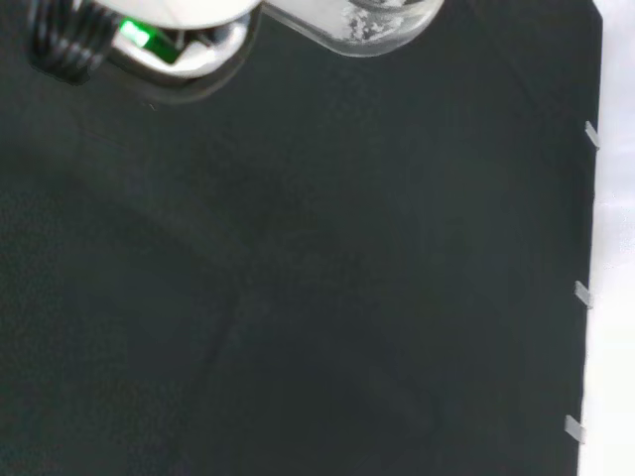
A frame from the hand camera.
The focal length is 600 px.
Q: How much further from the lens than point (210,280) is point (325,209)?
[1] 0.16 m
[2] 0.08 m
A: 2
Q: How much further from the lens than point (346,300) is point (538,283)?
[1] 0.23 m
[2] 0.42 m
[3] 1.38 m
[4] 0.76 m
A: 1
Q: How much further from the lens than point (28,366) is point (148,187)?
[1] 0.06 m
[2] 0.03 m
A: 1
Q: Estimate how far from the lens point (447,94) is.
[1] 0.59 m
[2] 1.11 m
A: 1
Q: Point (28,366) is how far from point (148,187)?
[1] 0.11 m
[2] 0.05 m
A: 1
